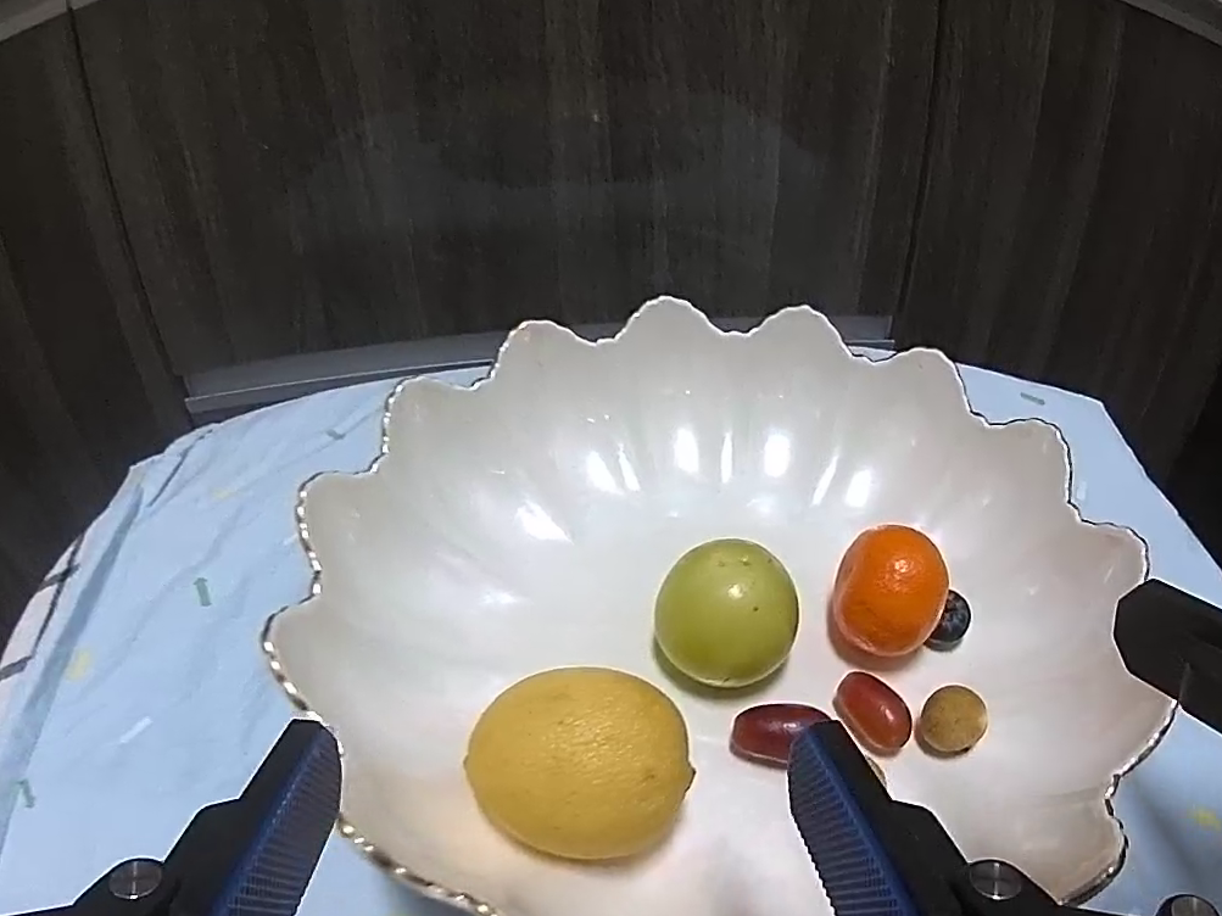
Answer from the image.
Let's figure out how wide the green fruit seen at (725, 607) is.
(A) 21 millimetres
(B) 47 millimetres
(C) 102 millimetres

(B) 47 millimetres

Would you mind estimating how wide the yellow fruit seen at (575, 760) is?
(A) 59 millimetres
(B) 145 millimetres
(C) 92 millimetres
(D) 38 millimetres

(A) 59 millimetres

Can you estimate how far the green fruit seen at (725, 607) is from the yellow fruit seen at (575, 760)?
(A) 75 millimetres
(B) 122 millimetres
(C) 199 millimetres
(D) 323 millimetres

(A) 75 millimetres

how far apart the blueberry seen at (954, 623) and the white scalloped bowl seen at (522, 513)
(A) 173 millimetres
(B) 49 millimetres
(C) 92 millimetres
(D) 26 millimetres

(A) 173 millimetres

